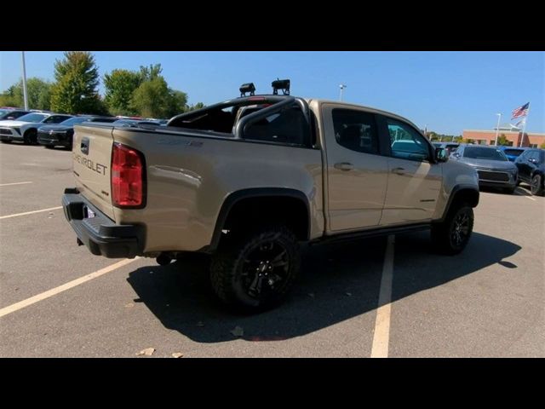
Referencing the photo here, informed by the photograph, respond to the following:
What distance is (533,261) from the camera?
5.75 meters

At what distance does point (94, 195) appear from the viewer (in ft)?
10.5

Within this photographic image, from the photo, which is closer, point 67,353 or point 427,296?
point 67,353

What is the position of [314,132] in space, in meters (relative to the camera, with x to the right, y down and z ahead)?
(0.41, -0.71, 3.82)

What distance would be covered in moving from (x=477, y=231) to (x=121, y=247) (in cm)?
695

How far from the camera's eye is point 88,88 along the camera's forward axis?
2185 inches

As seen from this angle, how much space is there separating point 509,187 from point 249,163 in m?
12.9

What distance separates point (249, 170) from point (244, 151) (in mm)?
163

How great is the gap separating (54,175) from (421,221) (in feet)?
31.3

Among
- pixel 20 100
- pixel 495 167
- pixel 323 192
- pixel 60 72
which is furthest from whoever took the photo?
pixel 20 100

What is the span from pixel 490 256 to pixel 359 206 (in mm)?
3011

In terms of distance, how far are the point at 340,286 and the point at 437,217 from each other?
198cm

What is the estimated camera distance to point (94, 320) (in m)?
3.21

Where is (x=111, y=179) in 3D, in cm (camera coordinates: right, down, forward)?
(-115, -18, 279)

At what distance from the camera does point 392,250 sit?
5.89m

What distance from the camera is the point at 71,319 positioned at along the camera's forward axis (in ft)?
10.5

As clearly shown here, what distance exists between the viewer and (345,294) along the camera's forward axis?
4.09 meters

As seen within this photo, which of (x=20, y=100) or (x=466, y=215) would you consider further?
(x=20, y=100)

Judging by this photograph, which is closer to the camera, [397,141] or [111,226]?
[111,226]

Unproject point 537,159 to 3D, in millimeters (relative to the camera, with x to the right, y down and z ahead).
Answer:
(9969, -1680, 14609)

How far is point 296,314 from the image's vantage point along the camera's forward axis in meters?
3.56

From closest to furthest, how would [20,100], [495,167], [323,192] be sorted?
[323,192]
[495,167]
[20,100]

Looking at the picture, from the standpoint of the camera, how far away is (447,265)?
5.28 m
